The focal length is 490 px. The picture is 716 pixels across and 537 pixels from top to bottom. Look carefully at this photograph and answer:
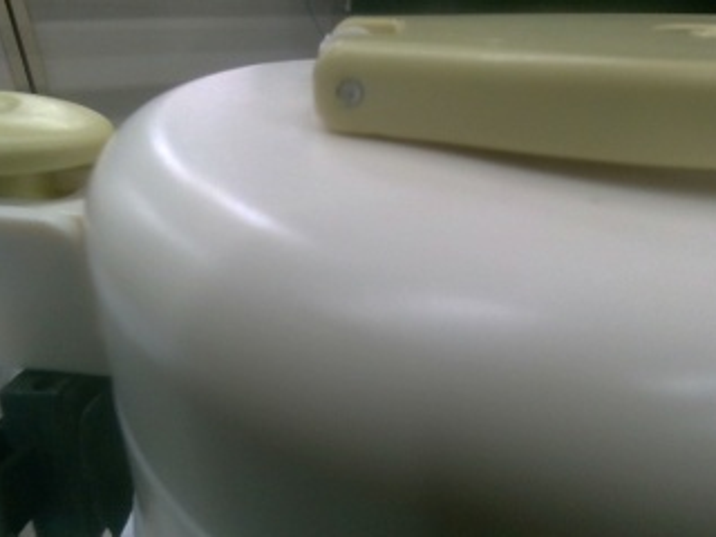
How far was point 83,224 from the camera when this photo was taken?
0.061 m

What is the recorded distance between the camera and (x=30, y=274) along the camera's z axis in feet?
0.204

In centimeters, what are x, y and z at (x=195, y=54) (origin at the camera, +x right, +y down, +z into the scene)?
(-43.3, -57.1, 129.4)

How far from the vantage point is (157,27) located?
1.220 m

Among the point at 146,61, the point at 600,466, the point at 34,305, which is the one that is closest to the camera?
the point at 600,466

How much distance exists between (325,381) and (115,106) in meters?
1.430

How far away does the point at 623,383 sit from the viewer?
42 millimetres

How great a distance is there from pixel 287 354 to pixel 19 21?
4.492 feet

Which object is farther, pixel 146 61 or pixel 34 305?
pixel 146 61

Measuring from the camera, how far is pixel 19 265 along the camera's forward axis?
6.2 centimetres

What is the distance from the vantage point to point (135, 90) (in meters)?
1.265

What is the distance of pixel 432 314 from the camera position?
46mm

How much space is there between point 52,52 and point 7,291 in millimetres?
1354

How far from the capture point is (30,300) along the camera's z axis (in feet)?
0.209

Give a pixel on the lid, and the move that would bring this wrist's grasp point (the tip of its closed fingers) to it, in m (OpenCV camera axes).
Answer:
(446, 336), offset (-0.002, -0.001, -0.069)

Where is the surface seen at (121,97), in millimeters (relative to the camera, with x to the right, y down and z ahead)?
(-612, -444, 1255)

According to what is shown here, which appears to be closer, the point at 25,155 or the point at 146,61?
the point at 25,155
